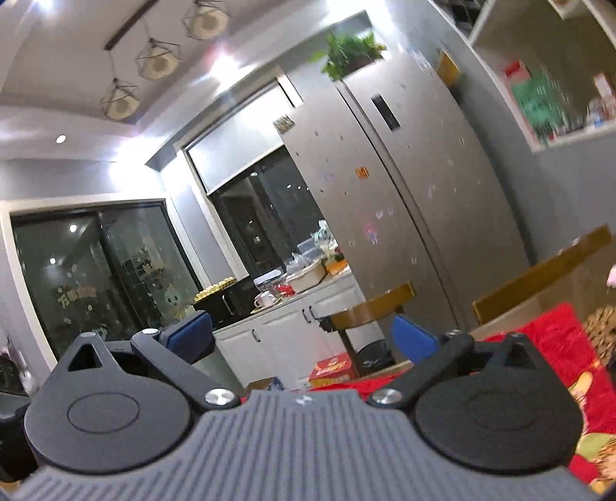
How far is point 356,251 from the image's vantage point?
1.466 metres

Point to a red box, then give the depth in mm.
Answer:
(333, 368), 1797 mm

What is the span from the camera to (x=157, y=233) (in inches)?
95.57

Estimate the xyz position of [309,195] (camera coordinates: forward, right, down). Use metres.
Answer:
(2.345, 0.044, -0.404)

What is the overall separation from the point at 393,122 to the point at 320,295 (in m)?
1.199

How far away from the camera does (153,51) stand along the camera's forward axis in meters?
0.991

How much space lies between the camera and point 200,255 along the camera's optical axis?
2.647 m

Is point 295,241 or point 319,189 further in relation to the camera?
point 295,241

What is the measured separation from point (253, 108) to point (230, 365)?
2261mm

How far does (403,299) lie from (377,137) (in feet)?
2.645

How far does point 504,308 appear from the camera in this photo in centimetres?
59.2

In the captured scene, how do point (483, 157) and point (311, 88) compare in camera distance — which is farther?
point (311, 88)

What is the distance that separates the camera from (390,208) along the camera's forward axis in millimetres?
1389

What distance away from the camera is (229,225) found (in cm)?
263.0

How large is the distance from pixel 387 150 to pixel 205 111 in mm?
1845

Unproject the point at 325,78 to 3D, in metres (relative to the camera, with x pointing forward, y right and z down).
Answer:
(2.077, 0.177, -1.370)

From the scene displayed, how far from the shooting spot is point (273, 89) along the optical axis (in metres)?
2.257

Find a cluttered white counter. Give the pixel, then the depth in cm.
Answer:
(302, 296), 198.0 cm

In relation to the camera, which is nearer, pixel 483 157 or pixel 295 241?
pixel 483 157
